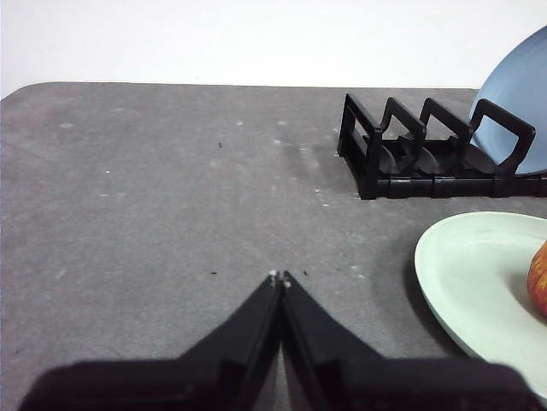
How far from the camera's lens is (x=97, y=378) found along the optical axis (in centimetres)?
5.4

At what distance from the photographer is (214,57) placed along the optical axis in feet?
2.341

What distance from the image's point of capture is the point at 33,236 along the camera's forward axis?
32.4 cm

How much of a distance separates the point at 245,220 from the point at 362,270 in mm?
117

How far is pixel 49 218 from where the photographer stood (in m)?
0.347

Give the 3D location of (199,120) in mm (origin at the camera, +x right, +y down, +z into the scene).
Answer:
(-119, -127, 574)

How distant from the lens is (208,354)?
8.0 centimetres

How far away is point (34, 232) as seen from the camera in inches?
12.95

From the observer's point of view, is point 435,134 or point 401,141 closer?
point 401,141

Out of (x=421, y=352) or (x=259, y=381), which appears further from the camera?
(x=421, y=352)

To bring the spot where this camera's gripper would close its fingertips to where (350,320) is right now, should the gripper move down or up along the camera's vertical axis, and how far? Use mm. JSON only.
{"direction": "down", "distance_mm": 53}

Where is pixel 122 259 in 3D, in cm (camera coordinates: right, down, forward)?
(-12.4, 4.2, 30.7)

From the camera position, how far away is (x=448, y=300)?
0.934ft

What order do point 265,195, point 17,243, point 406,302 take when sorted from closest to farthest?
1. point 406,302
2. point 17,243
3. point 265,195

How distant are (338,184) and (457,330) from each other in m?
0.225

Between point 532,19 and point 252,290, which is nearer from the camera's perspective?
point 252,290

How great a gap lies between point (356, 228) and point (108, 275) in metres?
0.215

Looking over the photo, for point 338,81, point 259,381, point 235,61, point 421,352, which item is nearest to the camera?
point 259,381

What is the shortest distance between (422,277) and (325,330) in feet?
0.697

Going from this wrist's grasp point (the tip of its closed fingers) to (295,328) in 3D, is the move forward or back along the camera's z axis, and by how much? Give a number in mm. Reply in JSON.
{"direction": "back", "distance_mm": 40}

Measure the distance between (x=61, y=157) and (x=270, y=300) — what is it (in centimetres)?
42.8

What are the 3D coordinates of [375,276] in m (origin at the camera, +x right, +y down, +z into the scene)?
(0.076, 0.056, 0.309)

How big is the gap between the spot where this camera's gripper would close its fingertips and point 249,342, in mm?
49

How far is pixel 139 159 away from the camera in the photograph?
1.488 feet

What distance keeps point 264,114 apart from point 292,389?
0.544 meters

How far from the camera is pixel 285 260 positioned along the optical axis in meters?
0.318

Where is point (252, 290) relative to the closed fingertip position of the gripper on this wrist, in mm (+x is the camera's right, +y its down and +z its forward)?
(-20, 36, 155)
